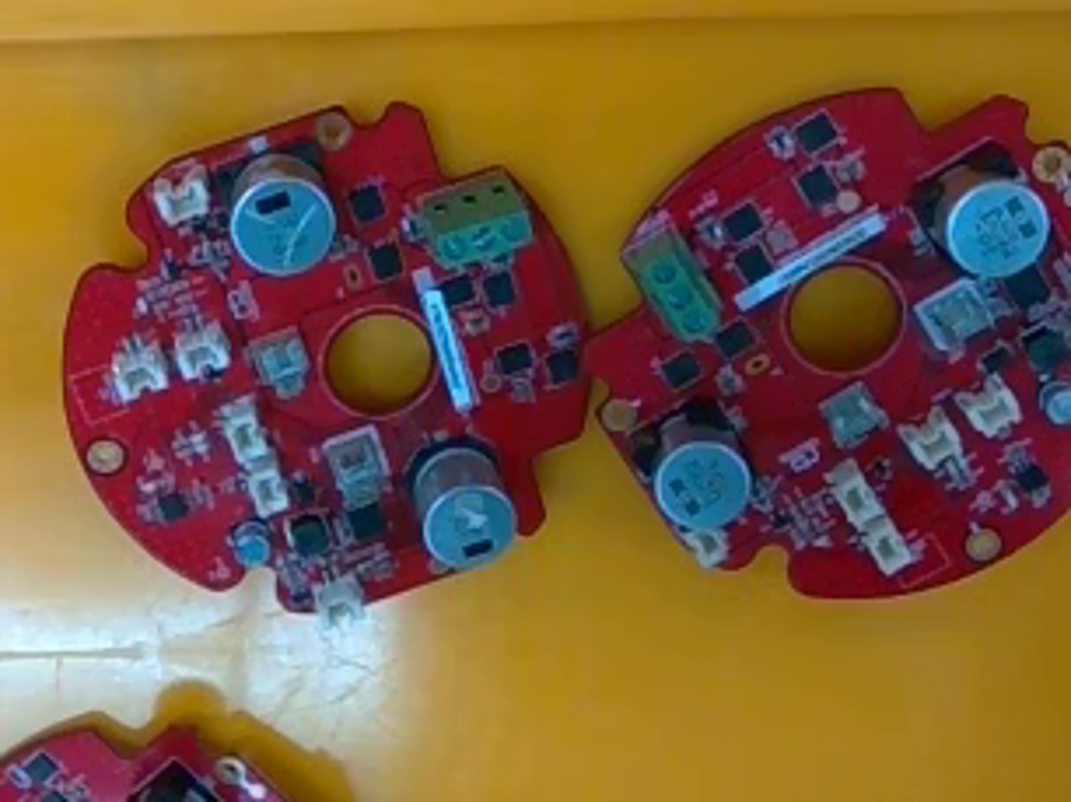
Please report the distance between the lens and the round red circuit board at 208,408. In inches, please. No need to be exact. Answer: It's 9 inches away.
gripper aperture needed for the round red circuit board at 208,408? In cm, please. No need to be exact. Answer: The round red circuit board at 208,408: about 9 centimeters.
